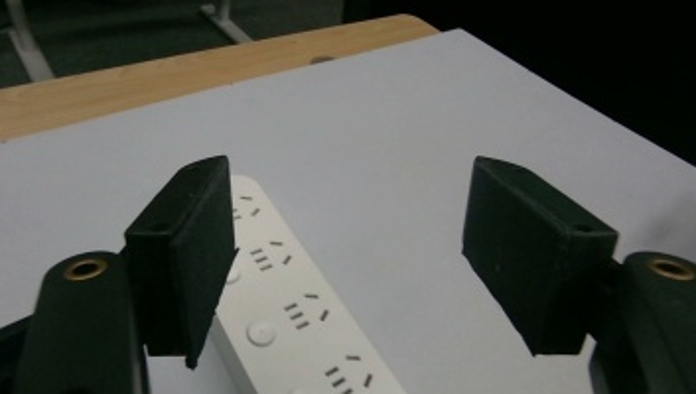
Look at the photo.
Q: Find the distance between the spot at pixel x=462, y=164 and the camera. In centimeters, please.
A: Approximately 42.7 cm.
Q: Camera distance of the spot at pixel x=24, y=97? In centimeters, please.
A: Approximately 37.1 cm.
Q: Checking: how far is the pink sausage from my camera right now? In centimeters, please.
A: This image doesn't seem to have a pink sausage in it.
